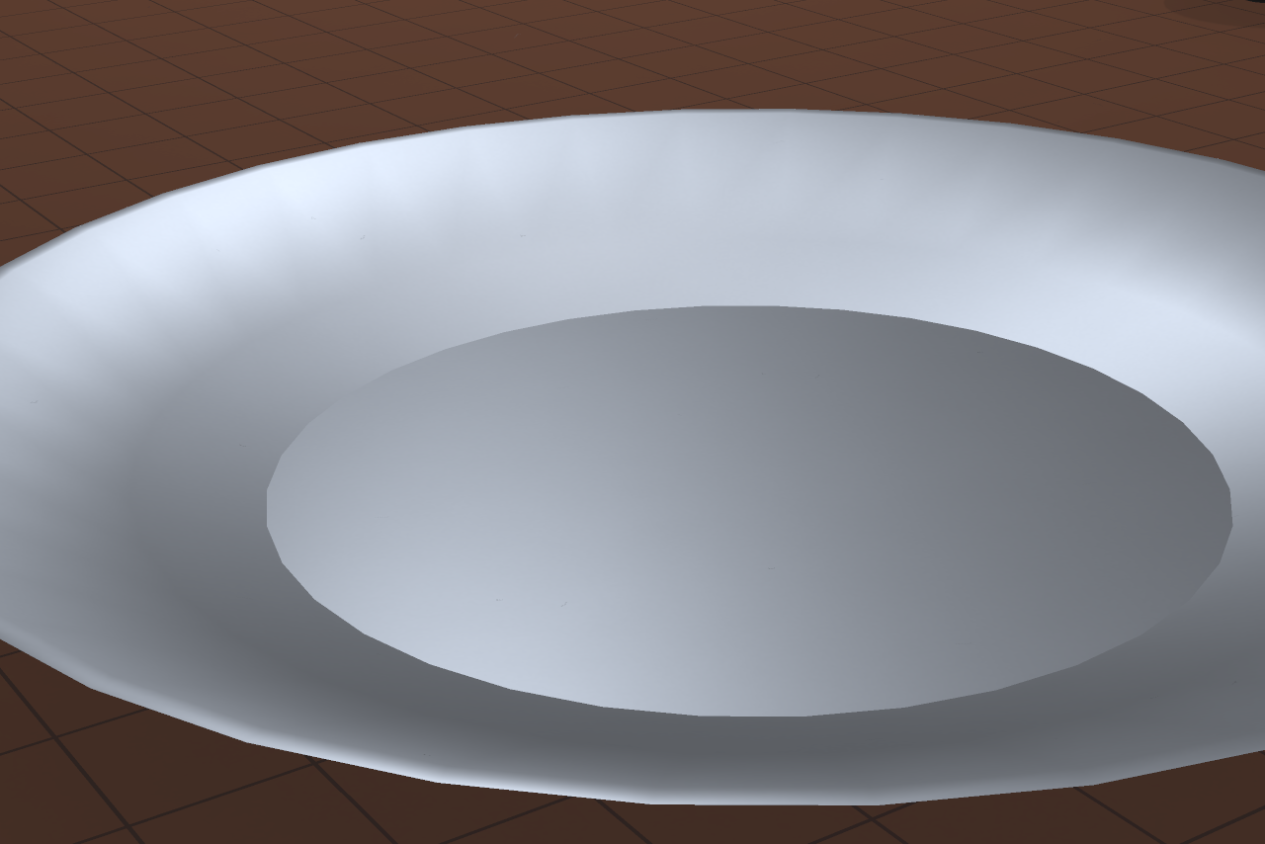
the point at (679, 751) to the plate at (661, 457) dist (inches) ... 3.6
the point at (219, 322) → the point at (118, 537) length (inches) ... 2.9
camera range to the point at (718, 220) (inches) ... 15.9
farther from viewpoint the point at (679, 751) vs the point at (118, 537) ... point at (118, 537)
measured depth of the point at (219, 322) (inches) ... 14.1
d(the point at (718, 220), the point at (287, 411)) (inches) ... 3.8
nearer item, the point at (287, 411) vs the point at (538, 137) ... point at (287, 411)
